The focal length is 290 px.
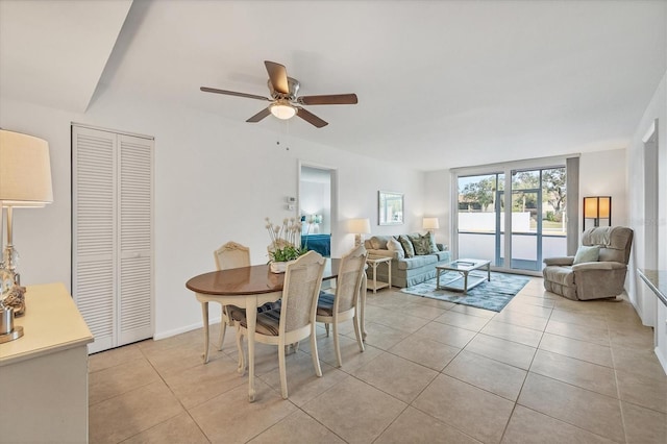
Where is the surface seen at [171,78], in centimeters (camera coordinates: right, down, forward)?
(-145, -129, 257)

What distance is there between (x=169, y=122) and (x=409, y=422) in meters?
3.58

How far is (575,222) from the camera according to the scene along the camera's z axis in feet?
18.9

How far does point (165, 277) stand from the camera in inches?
124

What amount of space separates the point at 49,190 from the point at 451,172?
7699mm

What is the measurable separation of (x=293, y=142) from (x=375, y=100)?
1.74 m

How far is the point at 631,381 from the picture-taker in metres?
2.25

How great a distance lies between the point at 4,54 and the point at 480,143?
5535mm

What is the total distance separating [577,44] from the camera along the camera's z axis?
2072 mm

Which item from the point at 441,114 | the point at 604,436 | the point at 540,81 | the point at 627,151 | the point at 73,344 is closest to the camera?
the point at 73,344

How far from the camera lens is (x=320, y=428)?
1.79 metres

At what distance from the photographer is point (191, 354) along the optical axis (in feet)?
9.08

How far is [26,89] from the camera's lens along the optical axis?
7.25 feet

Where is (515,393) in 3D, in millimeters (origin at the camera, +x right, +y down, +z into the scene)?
(1355, 1277, 2131)

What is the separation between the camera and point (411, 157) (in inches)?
240

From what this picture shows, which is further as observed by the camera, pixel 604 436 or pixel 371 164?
pixel 371 164

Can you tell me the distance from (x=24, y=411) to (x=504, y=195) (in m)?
7.77

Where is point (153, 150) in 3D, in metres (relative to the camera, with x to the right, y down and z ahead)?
(-1.94, -0.77, 3.09)

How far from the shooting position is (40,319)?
4.42 ft

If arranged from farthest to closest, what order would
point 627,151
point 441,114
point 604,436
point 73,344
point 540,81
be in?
point 627,151 > point 441,114 > point 540,81 > point 604,436 > point 73,344

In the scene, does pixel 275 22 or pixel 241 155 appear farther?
pixel 241 155

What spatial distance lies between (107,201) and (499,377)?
3911mm

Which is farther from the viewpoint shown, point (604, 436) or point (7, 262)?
point (604, 436)
